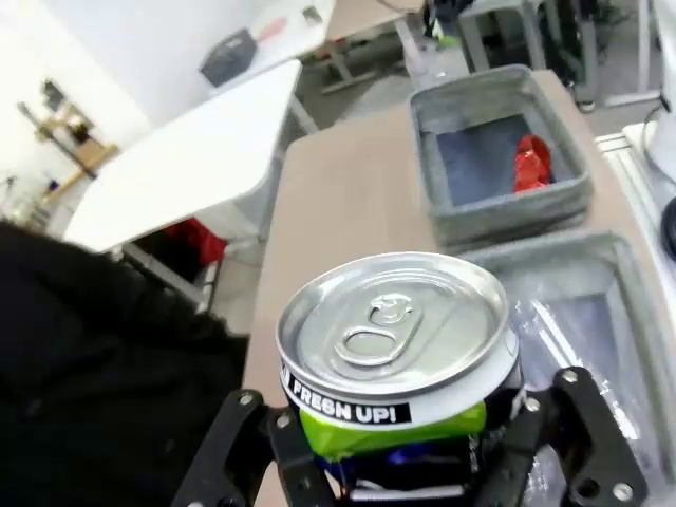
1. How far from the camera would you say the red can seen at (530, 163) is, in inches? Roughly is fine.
about 18 in
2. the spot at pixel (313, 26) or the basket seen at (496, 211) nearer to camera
the basket seen at (496, 211)
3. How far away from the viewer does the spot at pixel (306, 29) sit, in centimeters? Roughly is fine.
about 150 cm
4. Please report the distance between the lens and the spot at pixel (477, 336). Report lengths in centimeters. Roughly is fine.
about 9 cm
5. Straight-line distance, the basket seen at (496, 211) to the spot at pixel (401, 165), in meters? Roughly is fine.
about 0.26 m
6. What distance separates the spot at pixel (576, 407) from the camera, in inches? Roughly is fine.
about 3 in
